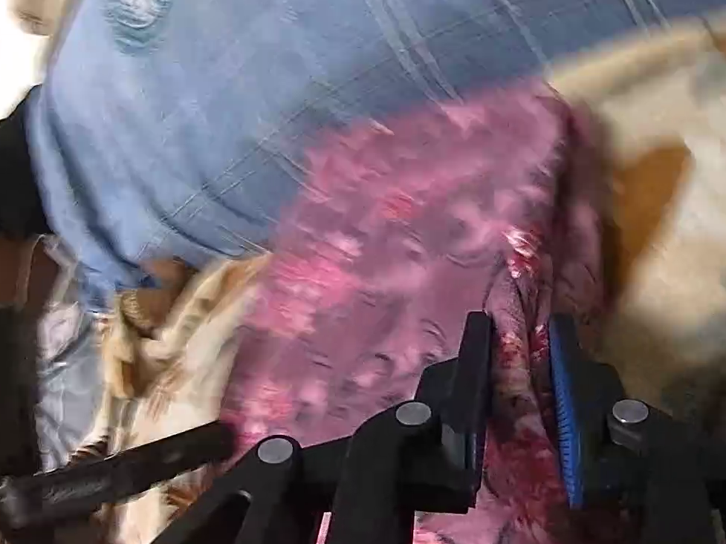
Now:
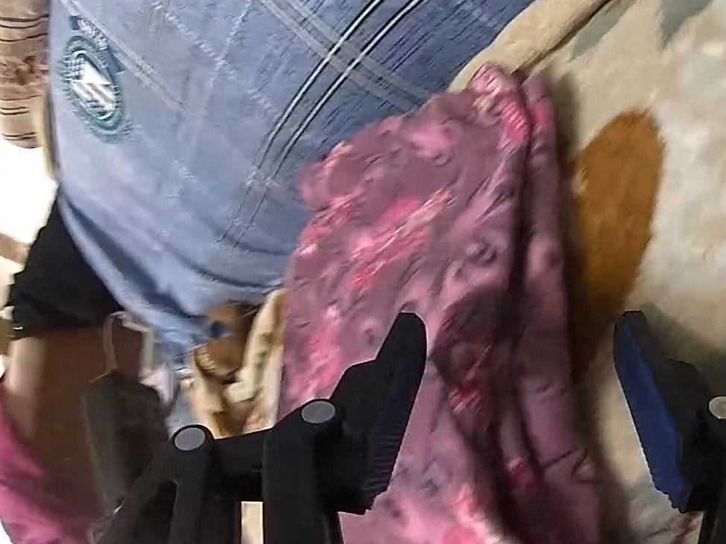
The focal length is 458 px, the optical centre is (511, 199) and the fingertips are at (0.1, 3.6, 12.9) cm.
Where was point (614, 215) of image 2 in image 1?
[651, 204]
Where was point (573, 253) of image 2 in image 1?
[610, 229]
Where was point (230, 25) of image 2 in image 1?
out of view
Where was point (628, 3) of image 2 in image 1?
[667, 79]
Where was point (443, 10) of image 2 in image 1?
[518, 44]
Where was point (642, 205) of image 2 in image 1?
[674, 198]
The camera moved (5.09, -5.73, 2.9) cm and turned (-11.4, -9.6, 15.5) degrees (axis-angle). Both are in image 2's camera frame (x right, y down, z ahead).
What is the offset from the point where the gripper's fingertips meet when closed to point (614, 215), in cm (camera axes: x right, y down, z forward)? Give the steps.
Match in image 1: (651, 204)
Lens distortion: small
With the camera's turn undone = (651, 204) rotated by (11.4, 9.6, -15.5) degrees = (728, 57)
Disparity in y = 57 − 215 = -158 px
Pixels from centre = 57 − 199 = -142 px
Depth = (focal length × move down − pixels from centre × move ahead) ÷ disparity = (458 × (-5.73) − (-142) × 2.9) ÷ (-158) = (-2624.34 − (-411.8)) ÷ (-158) = -2212.54 ÷ (-158) = 14.0 cm
Right of the camera = (x − centre x) × depth ÷ focal length = (614 − 511) × 14.0 ÷ 458 = 3.1 cm
Down from the camera = (y − centre y) × depth ÷ focal length = (215 − 199) × 14.0 ÷ 458 = 0.5 cm
Offset = (right, down, depth) − fingertips = (3.1, 0.5, 14.0) − (0.1, 3.6, 12.9) = (3.0, -3.1, 1.1) cm
Between the fingers? no
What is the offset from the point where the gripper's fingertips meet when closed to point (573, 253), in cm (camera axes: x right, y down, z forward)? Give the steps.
Match in image 1: (610, 229)
Lens distortion: small
With the camera's turn undone = (610, 229) rotated by (11.4, 9.6, -15.5) degrees = (687, 97)
Disparity in y = 97 − 253 = -156 px
Pixels from centre = 97 − 199 = -102 px
Depth = (focal length × move down − pixels from centre × move ahead) ÷ disparity = (458 × (-5.73) − (-102) × 2.9) ÷ (-156) = (-2624.34 − (-295.8)) ÷ (-156) = -2328.54 ÷ (-156) = 14.9 cm
Right of the camera = (x − centre x) × depth ÷ focal length = (573 − 511) × 14.9 ÷ 458 = 2.0 cm
Down from the camera = (y − centre y) × depth ÷ focal length = (253 − 199) × 14.9 ÷ 458 = 1.8 cm
Offset = (right, down, depth) − fingertips = (2.0, 1.8, 14.9) − (0.1, 3.6, 12.9) = (1.9, -1.8, 2.0) cm
Between the fingers? no
